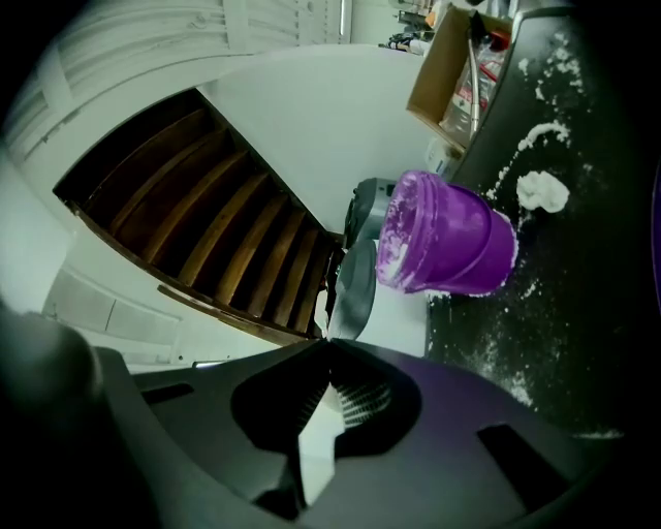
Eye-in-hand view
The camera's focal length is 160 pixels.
Guess how far point (402, 215) is from the lens. Give it in metres. Format: JSON
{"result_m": 0.269}
Locate any tub and estimate the distance from the camera (metres). Format: JSON
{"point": [443, 237], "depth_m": 0.129}
Checking: how far is point (427, 129) from point (464, 331) (metres)? Format: JSON
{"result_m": 1.189}
